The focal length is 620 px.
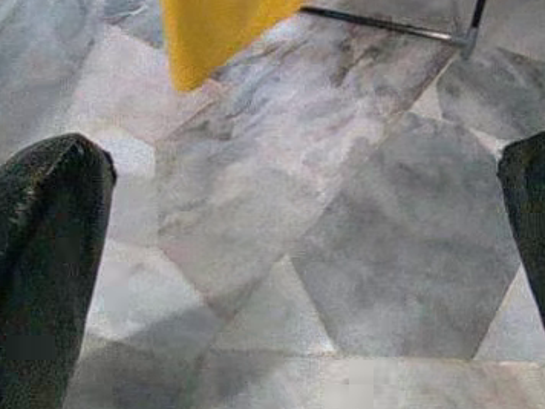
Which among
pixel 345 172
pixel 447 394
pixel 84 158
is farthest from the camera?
pixel 345 172

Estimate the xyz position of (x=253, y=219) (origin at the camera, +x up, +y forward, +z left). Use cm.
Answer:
(-2.1, 97.4, 2.9)

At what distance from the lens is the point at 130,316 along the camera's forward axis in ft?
2.864

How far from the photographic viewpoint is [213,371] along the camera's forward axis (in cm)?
83.7

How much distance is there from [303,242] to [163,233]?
8.42 inches

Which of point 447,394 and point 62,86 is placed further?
point 62,86

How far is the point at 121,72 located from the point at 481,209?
697 mm

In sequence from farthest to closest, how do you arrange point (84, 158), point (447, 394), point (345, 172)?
point (345, 172) → point (447, 394) → point (84, 158)

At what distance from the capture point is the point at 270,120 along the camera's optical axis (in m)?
1.106

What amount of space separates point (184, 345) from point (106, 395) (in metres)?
0.113

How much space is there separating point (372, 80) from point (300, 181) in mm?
305

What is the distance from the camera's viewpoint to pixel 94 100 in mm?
1107

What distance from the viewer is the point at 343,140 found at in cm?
108.9

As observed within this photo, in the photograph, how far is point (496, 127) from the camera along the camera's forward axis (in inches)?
44.75

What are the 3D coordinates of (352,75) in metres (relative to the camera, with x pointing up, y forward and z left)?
(0.256, 1.198, -0.160)

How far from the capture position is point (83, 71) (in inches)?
45.25

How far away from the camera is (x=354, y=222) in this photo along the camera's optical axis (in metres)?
0.982

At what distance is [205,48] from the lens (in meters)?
0.879

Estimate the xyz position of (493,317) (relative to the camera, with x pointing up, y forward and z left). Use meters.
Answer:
(-0.162, 0.901, -0.321)

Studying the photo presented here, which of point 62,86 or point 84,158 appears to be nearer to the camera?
point 84,158

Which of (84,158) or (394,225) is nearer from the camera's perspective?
(84,158)

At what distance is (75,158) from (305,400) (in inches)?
30.80

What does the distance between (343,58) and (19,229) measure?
120.4cm
